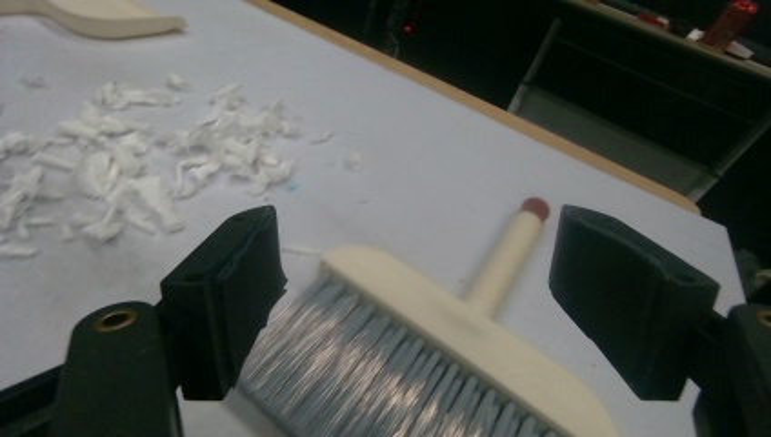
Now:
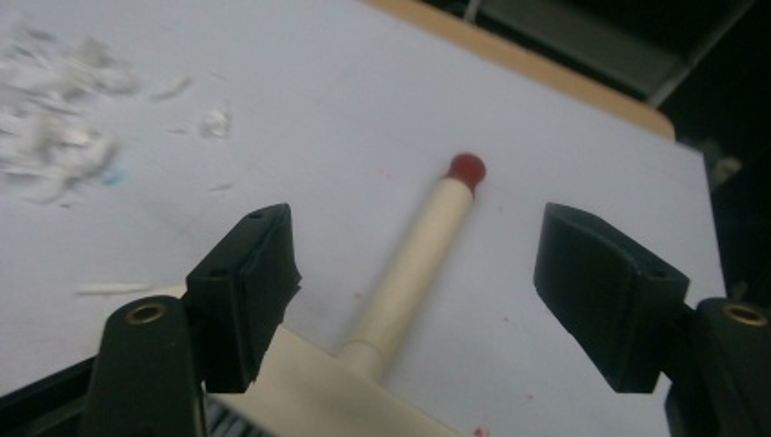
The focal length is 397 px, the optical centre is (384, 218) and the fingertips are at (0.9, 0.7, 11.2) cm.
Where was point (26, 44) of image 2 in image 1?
[234, 103]
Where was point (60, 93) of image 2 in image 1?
[261, 133]
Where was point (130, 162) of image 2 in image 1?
[302, 179]
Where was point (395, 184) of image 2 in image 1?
[482, 213]
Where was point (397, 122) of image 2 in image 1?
[478, 174]
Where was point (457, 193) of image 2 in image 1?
[531, 221]
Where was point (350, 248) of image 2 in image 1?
[453, 250]
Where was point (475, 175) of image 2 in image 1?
[543, 213]
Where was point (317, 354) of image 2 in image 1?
[448, 294]
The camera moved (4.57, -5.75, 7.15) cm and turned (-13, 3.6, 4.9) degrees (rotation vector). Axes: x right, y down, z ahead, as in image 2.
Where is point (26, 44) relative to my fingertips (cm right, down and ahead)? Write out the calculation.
Match in image 1: (234, 103)
Lens distortion: small
Corrected for the turn = (234, 103) rotated by (13, -3.6, -4.9) degrees = (174, 8)
Parallax in x = 174 - 26 = 148 px
Pixels from centre = 174 - 384 = -210 px
Depth = (focal length * move right - pixels from centre * move ahead) / parallax = (397 * 4.57 - (-210) * 7.15) / 148 = (1814.29 - (-1501.5)) / 148 = 3315.79 / 148 = 22.4 cm
Right of the camera: about -20.4 cm
Down from the camera: about -9.9 cm
From the fingertips = (right, down, depth) - fingertips = (-20.4, -9.9, 22.4) - (0.9, 0.7, 11.2) = (-21.3, -10.6, 11.2) cm
Between the fingers? no
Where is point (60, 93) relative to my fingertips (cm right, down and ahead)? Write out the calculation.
Match in image 1: (261, 133)
Lens distortion: small
Corrected for the turn = (261, 133) rotated by (13, -3.6, -4.9) degrees = (211, 42)
Parallax in x = 211 - 60 = 151 px
Pixels from centre = 211 - 384 = -173 px
Depth = (focal length * move right - pixels from centre * move ahead) / parallax = (397 * 4.57 - (-173) * 7.15) / 151 = (1814.29 - (-1236.95)) / 151 = 3051.24 / 151 = 20.2 cm
Right of the camera: about -16.7 cm
Down from the camera: about -6.4 cm
From the fingertips = (right, down, depth) - fingertips = (-16.7, -6.4, 20.2) - (0.9, 0.7, 11.2) = (-17.6, -7.1, 9.0) cm
Between the fingers? no
